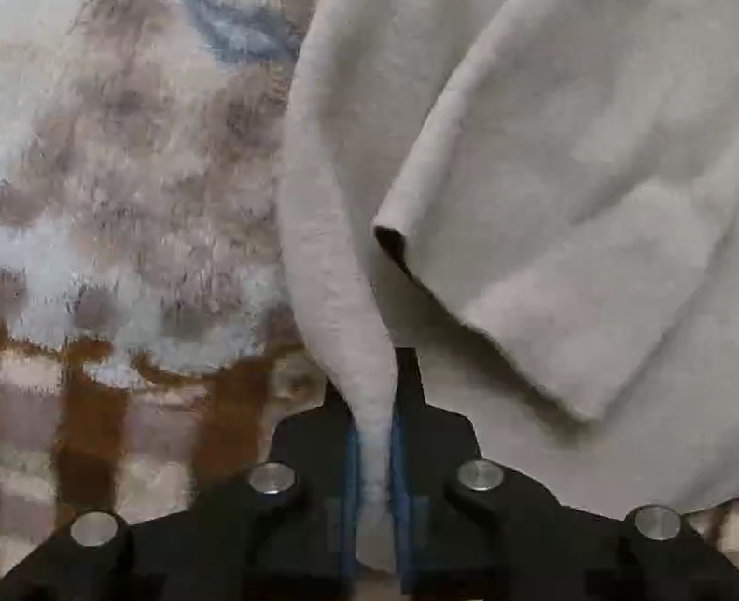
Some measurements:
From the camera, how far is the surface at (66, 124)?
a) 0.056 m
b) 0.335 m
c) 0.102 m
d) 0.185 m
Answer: c
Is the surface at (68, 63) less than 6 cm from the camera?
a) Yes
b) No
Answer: b
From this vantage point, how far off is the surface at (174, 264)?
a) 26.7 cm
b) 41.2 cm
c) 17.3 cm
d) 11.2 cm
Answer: d
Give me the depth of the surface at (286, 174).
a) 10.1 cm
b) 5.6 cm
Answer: a
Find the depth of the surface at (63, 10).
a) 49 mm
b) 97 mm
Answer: b
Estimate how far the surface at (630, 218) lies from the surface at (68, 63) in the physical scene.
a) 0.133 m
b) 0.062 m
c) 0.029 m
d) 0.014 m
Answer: a
